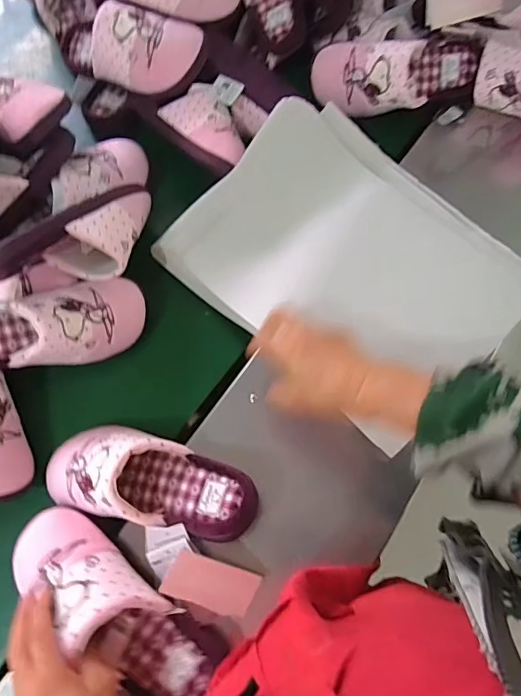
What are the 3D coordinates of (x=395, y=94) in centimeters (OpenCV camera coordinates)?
(18.7, -35.1, 64.5)

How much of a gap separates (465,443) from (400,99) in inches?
20.94

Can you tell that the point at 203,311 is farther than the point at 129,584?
Yes

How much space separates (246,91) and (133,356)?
1.304 feet

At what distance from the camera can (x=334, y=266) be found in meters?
0.559

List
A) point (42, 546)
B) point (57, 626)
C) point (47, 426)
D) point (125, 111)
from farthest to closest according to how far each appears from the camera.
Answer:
point (125, 111), point (47, 426), point (42, 546), point (57, 626)

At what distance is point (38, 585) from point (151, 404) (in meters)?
0.223

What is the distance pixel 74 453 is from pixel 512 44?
755mm

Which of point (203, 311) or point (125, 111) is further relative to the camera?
point (125, 111)

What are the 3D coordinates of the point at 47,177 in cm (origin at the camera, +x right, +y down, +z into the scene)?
(-27.1, -21.7, 59.1)

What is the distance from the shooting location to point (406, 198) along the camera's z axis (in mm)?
584

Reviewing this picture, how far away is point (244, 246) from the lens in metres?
0.595

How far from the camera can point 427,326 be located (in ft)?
1.628

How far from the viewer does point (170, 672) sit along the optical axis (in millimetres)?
429

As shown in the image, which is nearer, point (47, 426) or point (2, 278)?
point (2, 278)

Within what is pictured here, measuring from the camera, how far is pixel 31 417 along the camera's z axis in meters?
0.566

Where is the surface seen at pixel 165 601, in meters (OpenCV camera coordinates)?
(-0.091, 0.244, 0.448)

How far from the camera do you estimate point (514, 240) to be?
2.365 feet

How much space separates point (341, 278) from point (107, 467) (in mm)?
329

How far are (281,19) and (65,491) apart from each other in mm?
689

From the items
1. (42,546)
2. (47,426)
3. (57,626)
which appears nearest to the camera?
(57,626)

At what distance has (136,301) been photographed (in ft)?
1.882

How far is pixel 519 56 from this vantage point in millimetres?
613
